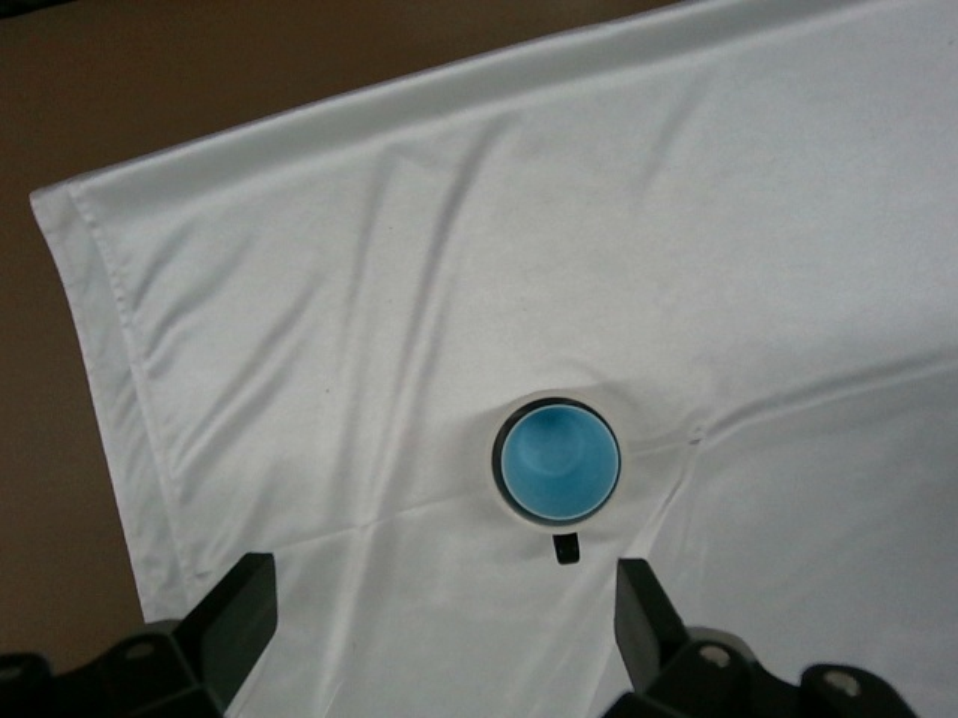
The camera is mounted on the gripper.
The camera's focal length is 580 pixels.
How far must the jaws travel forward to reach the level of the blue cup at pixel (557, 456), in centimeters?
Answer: The blue cup at pixel (557, 456) lies ahead of the gripper tips, along the gripper axis, by 22.8 cm.
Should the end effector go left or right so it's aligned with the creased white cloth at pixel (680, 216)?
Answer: Horizontally, the creased white cloth at pixel (680, 216) is offset from the gripper to the right.
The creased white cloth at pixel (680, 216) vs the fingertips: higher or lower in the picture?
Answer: In the picture, the creased white cloth at pixel (680, 216) appears higher than the fingertips.
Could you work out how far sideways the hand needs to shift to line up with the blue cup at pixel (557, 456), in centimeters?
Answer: Measured left/right from the fingertips, the blue cup at pixel (557, 456) sits 6.0 cm to the right.
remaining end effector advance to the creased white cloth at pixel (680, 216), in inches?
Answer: Depth-wise, along the approach, the creased white cloth at pixel (680, 216) lies in front of the fingers by 12.2 in.
